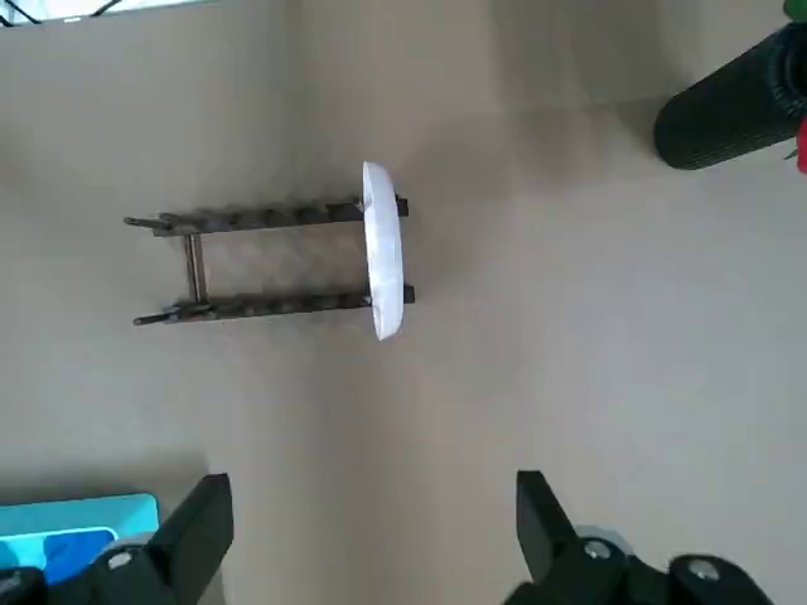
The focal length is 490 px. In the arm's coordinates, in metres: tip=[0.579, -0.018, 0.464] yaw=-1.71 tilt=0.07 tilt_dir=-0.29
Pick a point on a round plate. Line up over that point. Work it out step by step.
Round plate: at (382, 226)
Spot straight below the gripper: (396, 329)
Gap right in the picture: about -0.008 m
Gap up in the picture: about 0.111 m
Picture right, in the arm's axes = (cos(yaw), sin(yaw)) = (cos(-1.71), sin(-1.71)) = (-0.139, -0.990)
Picture up, in the arm's axes = (-sin(yaw), cos(yaw)) = (0.990, -0.139)
Move = gap right * picture right + gap up * picture up = -0.008 * (-0.139, -0.990) + 0.111 * (0.990, -0.139) = (0.111, -0.008) m
Goal = tip + move = (0.579, -0.018) + (0.111, -0.008) = (0.690, -0.026) m
Distance to move = sqrt(0.111^2 + (-0.008)^2) = 0.111 m
Already lined up (within 0.02 m)? 0.111 >= 0.02, so no
